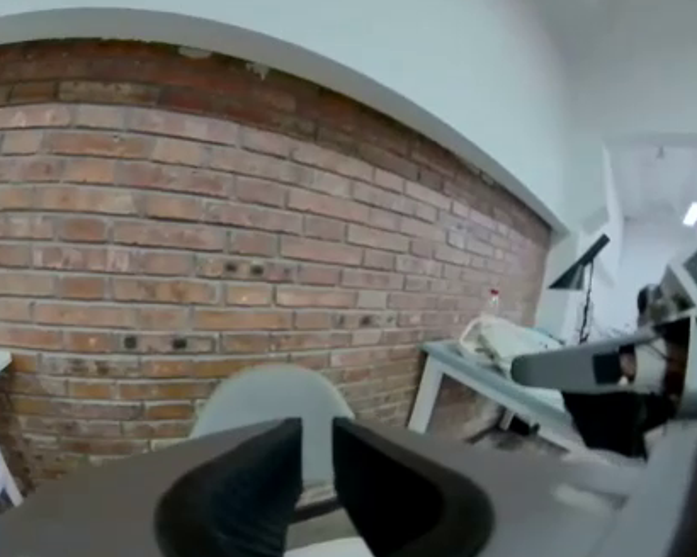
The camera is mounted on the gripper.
Report the point-to-point distance between the spot at (349, 284) and the spot at (289, 308).
1: 8.5 centimetres
2: 18.2 centimetres
3: 83.3 centimetres
4: 38.9 centimetres
2
If I'm looking through this camera, how far away is the spot at (509, 331)?
1: 16.7 centimetres
2: 72.6 centimetres
3: 151.3 centimetres
4: 34.8 centimetres
2
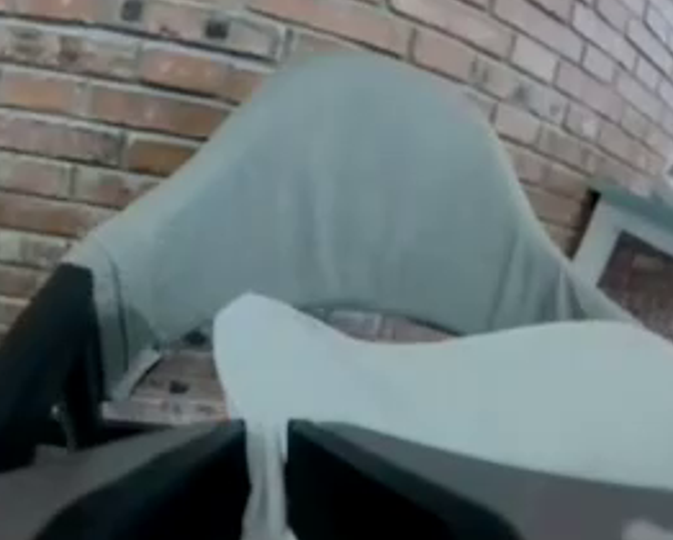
Report the point-to-point distance between the spot at (586, 111) and the spot at (509, 42).
1: 54.6 centimetres
2: 117.6 centimetres
3: 11.7 centimetres
4: 25.3 centimetres
4
If I'm looking through this camera, how far away is the spot at (504, 124)?
1: 114.9 centimetres
2: 63.7 centimetres
2
